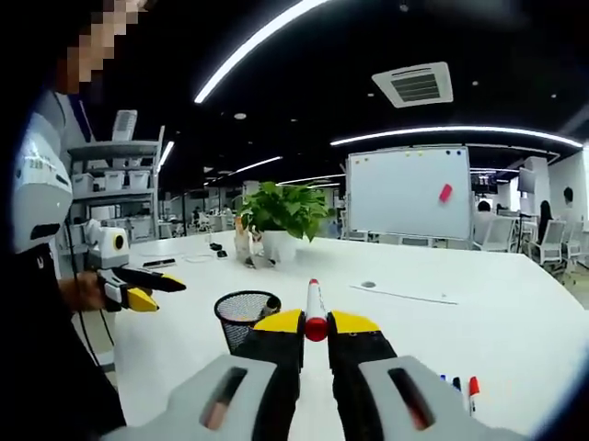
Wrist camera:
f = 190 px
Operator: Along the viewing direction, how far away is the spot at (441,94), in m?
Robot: About 1.856 m from the camera.
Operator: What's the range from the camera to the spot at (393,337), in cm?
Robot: The camera is 26.7 cm from the spot at (393,337).
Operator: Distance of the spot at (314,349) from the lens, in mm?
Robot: Its depth is about 260 mm.
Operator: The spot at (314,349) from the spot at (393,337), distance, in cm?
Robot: Around 13.7 cm, point to point.
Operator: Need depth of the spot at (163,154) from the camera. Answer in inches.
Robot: Roughly 142.5 in from the viewpoint.
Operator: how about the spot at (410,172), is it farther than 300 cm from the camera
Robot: no
